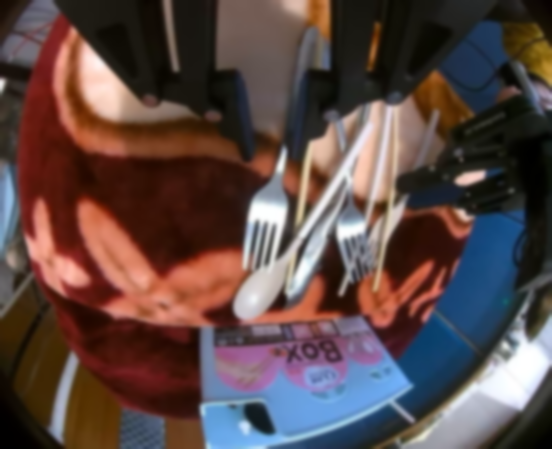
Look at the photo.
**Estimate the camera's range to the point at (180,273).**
approximately 134 mm

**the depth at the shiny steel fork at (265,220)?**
approximately 132 mm

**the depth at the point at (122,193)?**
approximately 107 mm

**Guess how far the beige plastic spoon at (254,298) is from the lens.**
approximately 146 mm

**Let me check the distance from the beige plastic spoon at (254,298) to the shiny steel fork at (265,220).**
approximately 61 mm

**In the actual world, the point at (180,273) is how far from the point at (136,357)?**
approximately 145 mm

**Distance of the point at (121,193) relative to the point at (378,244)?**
approximately 203 mm

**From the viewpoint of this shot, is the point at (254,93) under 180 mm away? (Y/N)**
Y

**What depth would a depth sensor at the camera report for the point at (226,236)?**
approximately 134 mm

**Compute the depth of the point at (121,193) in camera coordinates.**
approximately 107 mm

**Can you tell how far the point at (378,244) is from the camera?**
approximately 171 mm

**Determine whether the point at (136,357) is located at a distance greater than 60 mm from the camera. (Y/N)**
Y

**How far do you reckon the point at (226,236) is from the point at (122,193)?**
approximately 75 mm

